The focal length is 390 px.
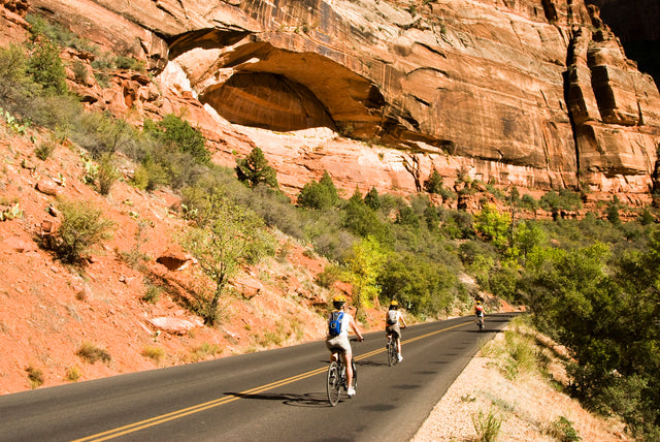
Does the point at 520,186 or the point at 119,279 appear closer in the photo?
the point at 119,279

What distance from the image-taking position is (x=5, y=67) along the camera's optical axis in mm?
16562

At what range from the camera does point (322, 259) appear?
27.0 metres

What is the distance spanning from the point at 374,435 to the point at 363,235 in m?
31.0

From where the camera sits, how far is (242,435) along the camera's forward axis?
4707 millimetres

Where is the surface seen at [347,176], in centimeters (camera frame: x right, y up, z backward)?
(242, 637, -5475)

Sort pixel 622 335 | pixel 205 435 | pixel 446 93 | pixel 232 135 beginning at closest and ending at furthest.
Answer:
1. pixel 205 435
2. pixel 622 335
3. pixel 232 135
4. pixel 446 93

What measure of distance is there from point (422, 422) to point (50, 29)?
36.2 m

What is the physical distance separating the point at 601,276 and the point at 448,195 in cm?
3964

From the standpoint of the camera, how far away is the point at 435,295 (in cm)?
3203

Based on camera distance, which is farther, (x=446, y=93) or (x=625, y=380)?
(x=446, y=93)

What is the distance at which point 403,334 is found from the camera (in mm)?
18562

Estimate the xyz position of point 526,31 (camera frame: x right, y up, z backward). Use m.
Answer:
(37.79, 36.40, -74.19)

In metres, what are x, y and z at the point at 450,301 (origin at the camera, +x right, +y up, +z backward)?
(10.97, -7.30, -35.22)

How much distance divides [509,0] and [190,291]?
8882cm

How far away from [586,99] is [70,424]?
8636cm

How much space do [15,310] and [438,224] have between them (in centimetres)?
5417

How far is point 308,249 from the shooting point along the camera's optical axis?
2755cm

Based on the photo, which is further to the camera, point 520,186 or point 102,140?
point 520,186

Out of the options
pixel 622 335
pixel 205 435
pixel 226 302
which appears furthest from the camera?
pixel 622 335

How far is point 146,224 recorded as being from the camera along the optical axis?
50.9 ft

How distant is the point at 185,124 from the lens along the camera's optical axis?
106ft

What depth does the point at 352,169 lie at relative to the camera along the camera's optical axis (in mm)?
55500
